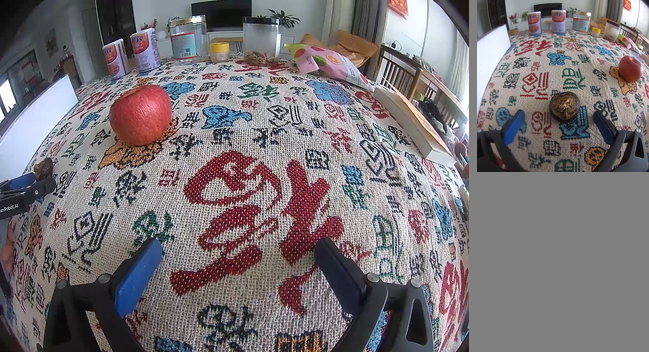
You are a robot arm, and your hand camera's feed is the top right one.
Q1. Say the depth of the dried fruit near (564,105). Use m. Round it.
A1. 0.09

Q2. Depth estimate for the cloth near (573,74), please. Use m. Round it.
A2. 0.16

Q3. Of the black-lidded tub near (612,31) and the spot at pixel (603,90), which has the smaller depth?
A3. spot at pixel (603,90)

Q4. Could you check which is nearer to the camera, the spot at pixel (544,28) or the spot at pixel (523,79)?
A4. spot at pixel (523,79)

Q5. Which one is more distant from the lens: the spot at pixel (509,84) or the spot at pixel (583,133)?
A5. spot at pixel (509,84)

Q6. How far off is the dried fruit near (564,105) from the cloth near (573,74) in m? Round it.
A6. 0.08

Q7. Distance between the black-lidded tub near (612,31) and the spot at pixel (584,67) please
Use m. Round it.
A7. 0.35

